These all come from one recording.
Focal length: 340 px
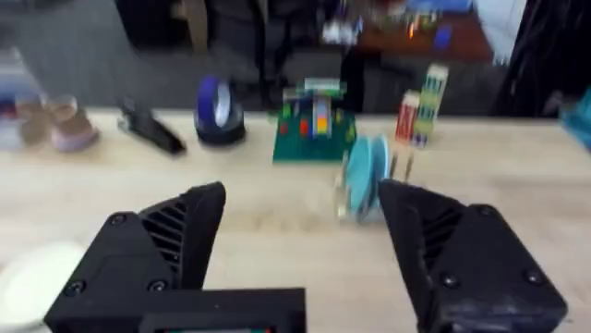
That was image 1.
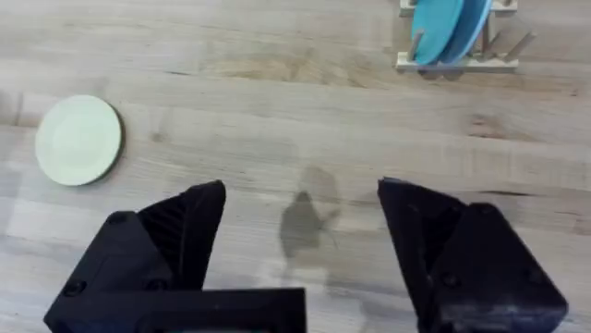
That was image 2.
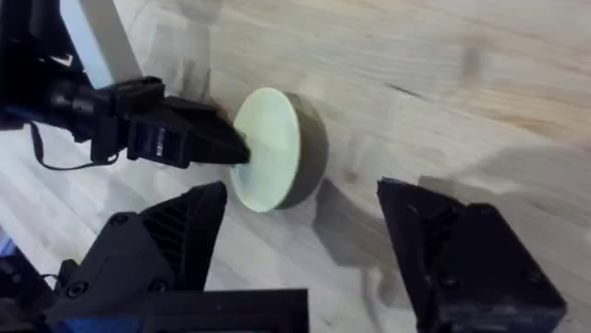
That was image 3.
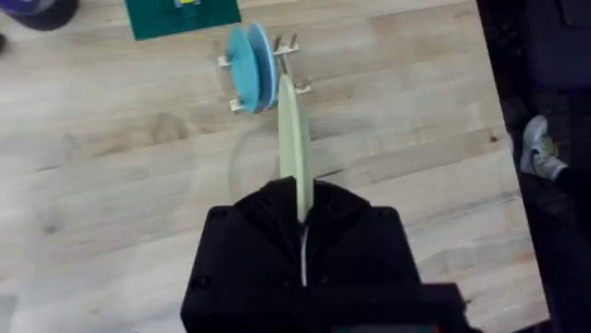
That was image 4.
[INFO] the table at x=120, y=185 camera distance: 19.2 inches.
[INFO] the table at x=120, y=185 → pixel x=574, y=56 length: 54.7 inches.
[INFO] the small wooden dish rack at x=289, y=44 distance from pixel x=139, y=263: 15.7 inches.
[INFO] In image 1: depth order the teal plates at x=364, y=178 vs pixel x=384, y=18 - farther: Pixel x=384, y=18.
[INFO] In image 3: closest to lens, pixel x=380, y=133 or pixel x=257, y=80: Pixel x=380, y=133.
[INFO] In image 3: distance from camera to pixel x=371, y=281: 11.2 inches.
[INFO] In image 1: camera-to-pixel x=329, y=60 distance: 120.0 inches.
